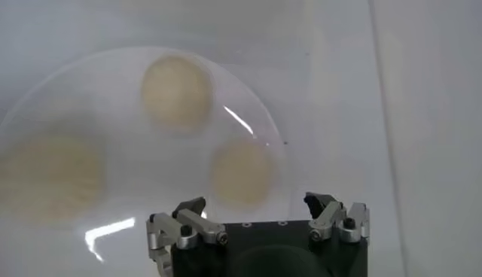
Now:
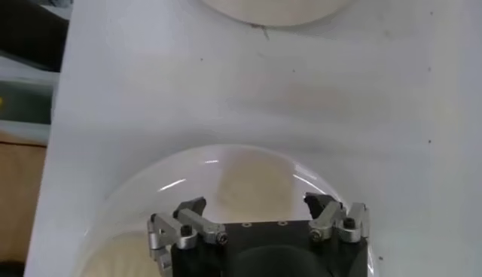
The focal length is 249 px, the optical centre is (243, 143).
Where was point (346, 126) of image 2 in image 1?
[248, 44]
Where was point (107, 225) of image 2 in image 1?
[23, 130]
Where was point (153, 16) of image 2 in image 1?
out of view
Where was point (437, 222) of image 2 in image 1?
[322, 115]
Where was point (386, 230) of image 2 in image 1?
[289, 123]
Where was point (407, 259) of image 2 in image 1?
[306, 143]
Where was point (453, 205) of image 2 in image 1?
[331, 102]
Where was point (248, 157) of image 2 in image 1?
[168, 63]
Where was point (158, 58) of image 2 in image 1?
out of view
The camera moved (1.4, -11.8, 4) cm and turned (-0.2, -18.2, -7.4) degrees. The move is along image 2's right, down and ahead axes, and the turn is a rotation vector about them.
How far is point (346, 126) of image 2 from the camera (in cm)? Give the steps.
Same point in image 1: (248, 44)
Lens distortion: small
Corrected for the turn = (248, 44) rotated by (0.2, 18.2, 7.4) degrees = (344, 43)
Parallax in y = 43 - 126 = -83 px
Pixels from centre = 43 - 143 = -100 px
Depth = (focal length * move down - pixels from centre * move ahead) / parallax = (249 * (-11.8) - (-100) * 4) / (-83) = (-2938.2 - (-400)) / (-83) = -2538.2 / (-83) = 30.6 cm
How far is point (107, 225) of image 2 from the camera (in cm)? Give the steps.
Same point in image 1: (23, 130)
Lens distortion: small
Corrected for the turn = (23, 130) rotated by (0.2, 18.2, 7.4) degrees = (138, 113)
Parallax in y = 113 - 225 = -112 px
Pixels from centre = 113 - 143 = -30 px
Depth = (focal length * move down - pixels from centre * move ahead) / parallax = (249 * (-11.8) - (-30) * 4) / (-112) = (-2938.2 - (-120)) / (-112) = -2818.2 / (-112) = 25.2 cm
